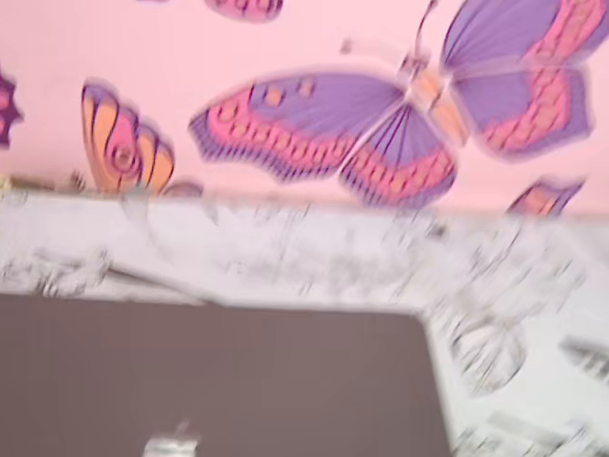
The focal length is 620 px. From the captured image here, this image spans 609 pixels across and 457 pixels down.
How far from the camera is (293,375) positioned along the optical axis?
0.35 metres

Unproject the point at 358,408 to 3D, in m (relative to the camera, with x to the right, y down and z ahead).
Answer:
(0.029, 0.096, 0.340)

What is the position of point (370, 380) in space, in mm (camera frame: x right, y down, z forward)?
(37, 84, 355)

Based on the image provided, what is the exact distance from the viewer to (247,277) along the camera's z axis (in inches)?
16.80

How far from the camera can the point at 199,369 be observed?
0.35 metres

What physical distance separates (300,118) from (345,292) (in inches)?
5.49

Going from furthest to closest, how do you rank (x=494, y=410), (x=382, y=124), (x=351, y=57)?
(x=382, y=124), (x=351, y=57), (x=494, y=410)

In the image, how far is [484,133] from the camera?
1.654ft

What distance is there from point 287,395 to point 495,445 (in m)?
0.12

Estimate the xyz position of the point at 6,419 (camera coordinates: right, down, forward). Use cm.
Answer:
(-16.0, 9.6, 31.2)

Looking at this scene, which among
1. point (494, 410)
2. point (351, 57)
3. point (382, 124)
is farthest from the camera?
point (382, 124)

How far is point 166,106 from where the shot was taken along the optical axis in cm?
47.8

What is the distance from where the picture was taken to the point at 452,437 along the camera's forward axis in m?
0.34

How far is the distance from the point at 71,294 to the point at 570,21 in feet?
1.26

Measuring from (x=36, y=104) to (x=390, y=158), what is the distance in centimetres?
27.8

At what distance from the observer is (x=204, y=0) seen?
1.431ft

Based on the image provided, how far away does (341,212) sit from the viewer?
48.9cm

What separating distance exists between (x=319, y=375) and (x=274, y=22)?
235 millimetres

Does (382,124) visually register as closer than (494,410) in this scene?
No

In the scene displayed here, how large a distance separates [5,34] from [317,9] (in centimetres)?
22.1

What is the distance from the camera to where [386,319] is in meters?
0.39

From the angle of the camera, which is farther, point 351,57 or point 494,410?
point 351,57

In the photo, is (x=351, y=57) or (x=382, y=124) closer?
(x=351, y=57)
